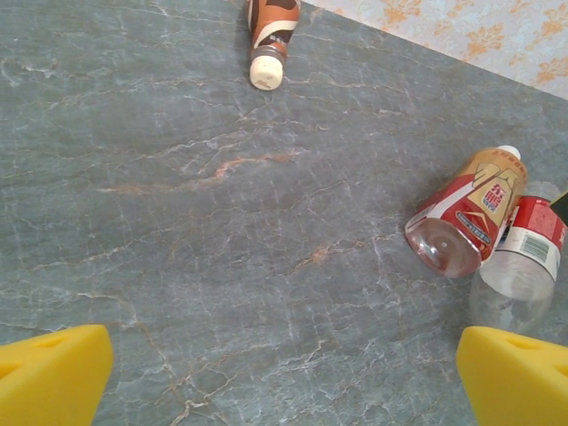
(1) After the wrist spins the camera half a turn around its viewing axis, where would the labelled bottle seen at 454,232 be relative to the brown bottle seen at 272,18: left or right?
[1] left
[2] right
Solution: 1
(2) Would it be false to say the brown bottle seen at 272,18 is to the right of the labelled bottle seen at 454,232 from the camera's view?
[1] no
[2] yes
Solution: 2
